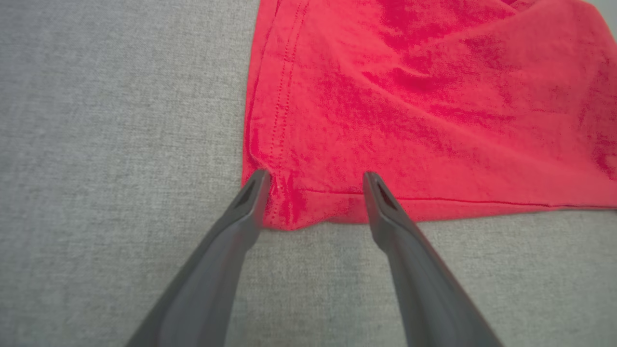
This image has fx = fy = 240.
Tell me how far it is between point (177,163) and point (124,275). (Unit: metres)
About 0.049 m.
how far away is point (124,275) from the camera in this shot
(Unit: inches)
The depth is 3.4 in.
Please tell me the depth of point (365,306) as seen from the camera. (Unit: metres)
Looks like 0.103 m.
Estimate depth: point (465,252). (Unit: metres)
Roughly 0.121 m from the viewpoint.
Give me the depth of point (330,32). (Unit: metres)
I'd say 0.150 m.
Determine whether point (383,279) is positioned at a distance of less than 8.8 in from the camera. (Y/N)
Y.
